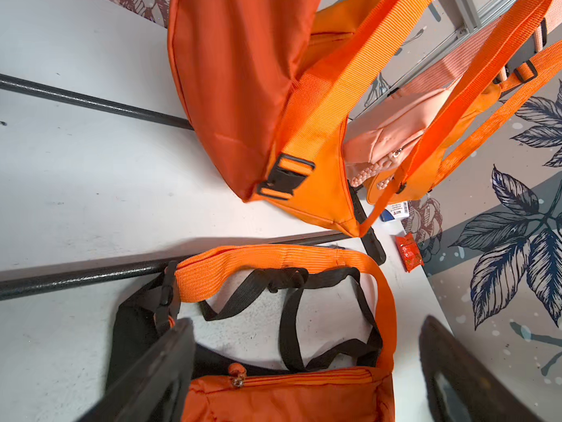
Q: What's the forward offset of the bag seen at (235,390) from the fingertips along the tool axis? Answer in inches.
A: The gripper's remaining advance to be level with the bag seen at (235,390) is 2.7 inches.
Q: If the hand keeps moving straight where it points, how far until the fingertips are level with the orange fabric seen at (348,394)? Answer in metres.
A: The fingertips would draw level with the orange fabric seen at (348,394) after a forward move of 0.115 metres.
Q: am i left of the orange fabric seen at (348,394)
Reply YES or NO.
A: YES
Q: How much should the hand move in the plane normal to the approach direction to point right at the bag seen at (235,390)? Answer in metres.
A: Aligning the claw with the bag seen at (235,390) in gripper coordinates takes 0.060 metres left and 0.176 metres down.
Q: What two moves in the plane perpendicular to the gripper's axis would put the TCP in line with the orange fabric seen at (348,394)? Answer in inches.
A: The alignment correction needed for the orange fabric seen at (348,394) in the end effector's frame is 2.1 inches right and 10.9 inches down.
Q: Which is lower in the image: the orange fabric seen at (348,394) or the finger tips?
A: In the image, the orange fabric seen at (348,394) appears lower than the finger tips.
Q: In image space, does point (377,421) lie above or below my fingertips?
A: In the image, point (377,421) is below the fingertips.
